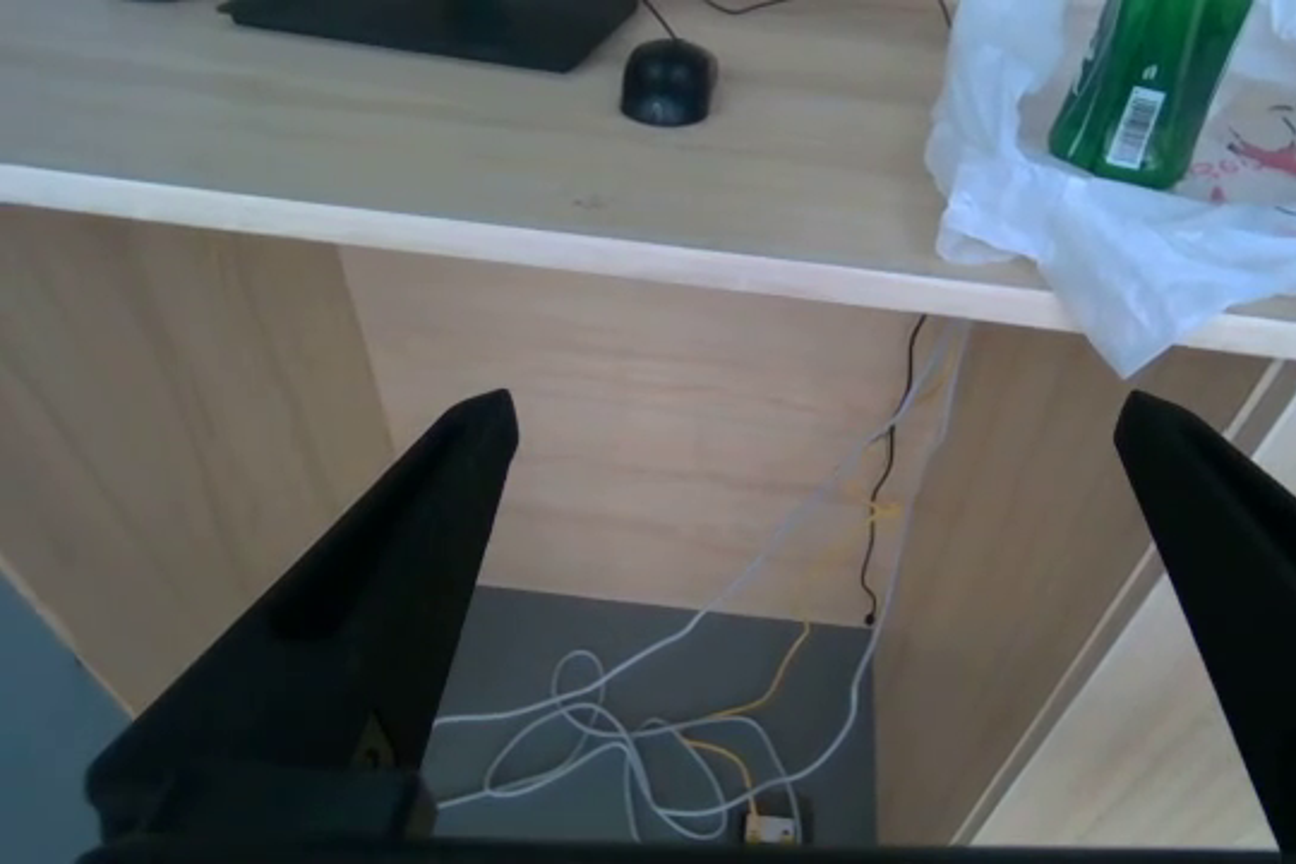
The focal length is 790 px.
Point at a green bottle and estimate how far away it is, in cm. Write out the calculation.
Pixel: (1126, 133)
Endpoints: (1088, 55), (1211, 102)
Size in pixels = sqrt((1211 - 1088)**2 + (102 - 55)**2) = 132 px
True size ~ 5.9 cm
Distance = focal length * true size / size in pixels = 790 * 5.9 / 132 = 35.3 cm
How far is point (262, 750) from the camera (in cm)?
6.9
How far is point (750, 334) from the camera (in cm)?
88.2
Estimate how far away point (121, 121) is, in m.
0.364
